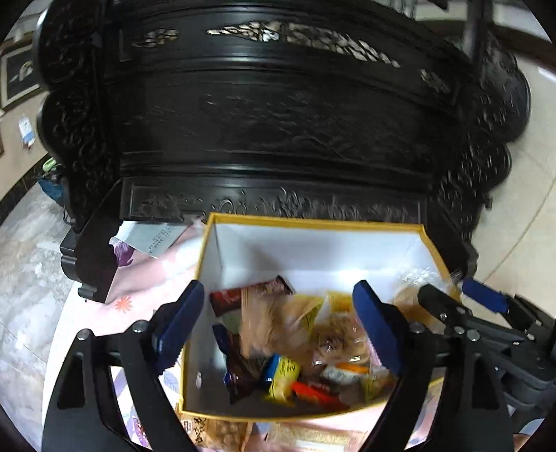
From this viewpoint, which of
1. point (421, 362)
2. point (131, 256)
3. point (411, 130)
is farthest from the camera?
point (131, 256)

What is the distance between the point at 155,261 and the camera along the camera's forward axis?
0.330 metres

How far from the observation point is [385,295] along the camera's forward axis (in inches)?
13.20

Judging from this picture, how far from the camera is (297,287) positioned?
1.105 feet

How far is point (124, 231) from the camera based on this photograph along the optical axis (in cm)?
36.6

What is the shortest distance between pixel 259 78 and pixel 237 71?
0.031 m

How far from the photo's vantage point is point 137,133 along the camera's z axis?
276mm

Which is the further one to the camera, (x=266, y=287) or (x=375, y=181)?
(x=375, y=181)

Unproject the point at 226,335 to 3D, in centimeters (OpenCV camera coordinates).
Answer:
(-5.3, 11.4, 20.4)

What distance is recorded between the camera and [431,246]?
0.889 feet

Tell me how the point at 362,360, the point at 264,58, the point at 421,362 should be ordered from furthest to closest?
the point at 264,58 → the point at 362,360 → the point at 421,362

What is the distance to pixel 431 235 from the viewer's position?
1.271 ft

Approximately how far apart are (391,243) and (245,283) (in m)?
0.240

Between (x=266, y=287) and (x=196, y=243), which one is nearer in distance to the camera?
(x=266, y=287)

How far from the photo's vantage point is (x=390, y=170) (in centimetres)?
35.7

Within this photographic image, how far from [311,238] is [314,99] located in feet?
0.652

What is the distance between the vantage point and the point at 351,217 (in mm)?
376

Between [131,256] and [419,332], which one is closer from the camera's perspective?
[419,332]

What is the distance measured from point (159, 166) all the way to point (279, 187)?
0.206 meters

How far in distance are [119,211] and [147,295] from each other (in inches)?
6.37

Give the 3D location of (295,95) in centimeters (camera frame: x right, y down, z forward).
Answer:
(2.5, -18.2, 26.6)

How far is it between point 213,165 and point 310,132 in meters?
0.161

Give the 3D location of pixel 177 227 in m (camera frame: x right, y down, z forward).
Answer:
(-0.195, 0.003, 0.396)
